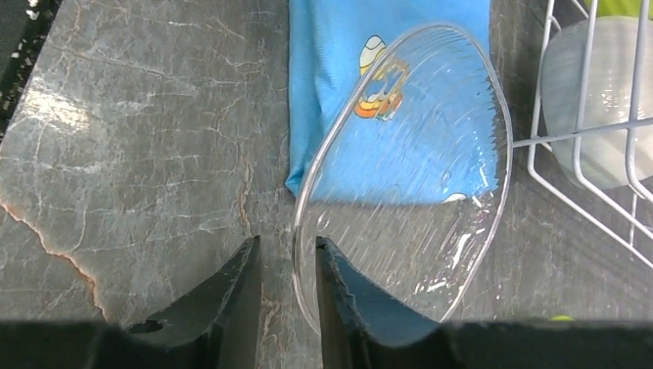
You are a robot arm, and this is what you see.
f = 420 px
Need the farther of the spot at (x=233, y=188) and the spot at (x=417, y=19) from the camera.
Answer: the spot at (x=417, y=19)
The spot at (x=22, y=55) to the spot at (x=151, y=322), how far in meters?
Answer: approx. 0.100 m
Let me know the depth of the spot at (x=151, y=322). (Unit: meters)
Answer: approx. 0.072 m
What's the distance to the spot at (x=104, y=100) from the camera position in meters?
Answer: approx. 0.136 m
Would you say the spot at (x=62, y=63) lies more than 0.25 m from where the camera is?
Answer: no
